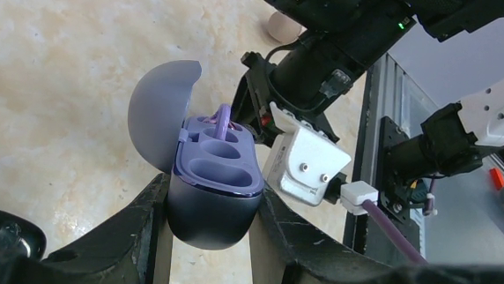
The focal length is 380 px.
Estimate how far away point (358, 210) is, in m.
0.256
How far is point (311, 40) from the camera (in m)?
0.298
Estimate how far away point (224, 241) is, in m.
0.111
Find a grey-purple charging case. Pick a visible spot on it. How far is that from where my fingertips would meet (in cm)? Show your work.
Where the fingertips would meet: at (209, 187), depth ~ 14.9 cm
Grey-purple charging case: at (210, 164), depth ~ 11.3 cm
Ahead = object depth - fingertip depth = 11.3 - 14.9 = -3.6 cm
Right of the fingertips ~ 0.0 cm
Down from the fingertips ~ -1.1 cm
Straight-line distance = sqrt(ahead**2 + right**2 + down**2) = sqrt((-3.6)**2 + 0.0**2 + (-1.1)**2) = 3.8 cm
